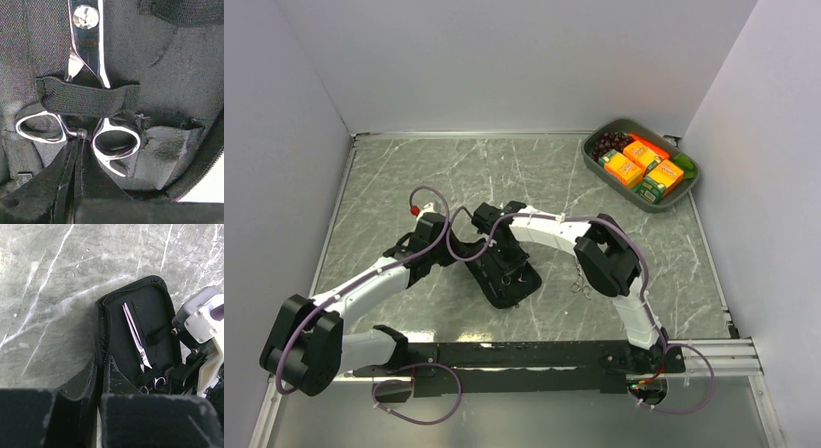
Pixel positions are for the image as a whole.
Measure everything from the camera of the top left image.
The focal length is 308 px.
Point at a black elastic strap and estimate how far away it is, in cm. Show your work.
Position in the image: (84, 97)
Opposite edges: (38, 93), (136, 102)
Span in the image = sqrt((136 - 38)^2 + (102 - 93)^2) = 98 px
Actual span: about 3.9 cm
Distance = focal length * actual span / span in the image = 308 * 3.9 / 98 = 12.3 cm
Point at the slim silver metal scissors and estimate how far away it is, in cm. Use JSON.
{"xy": [86, 15], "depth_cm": 9.5}
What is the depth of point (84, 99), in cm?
11.7
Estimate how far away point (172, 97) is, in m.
0.125
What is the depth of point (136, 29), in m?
0.102
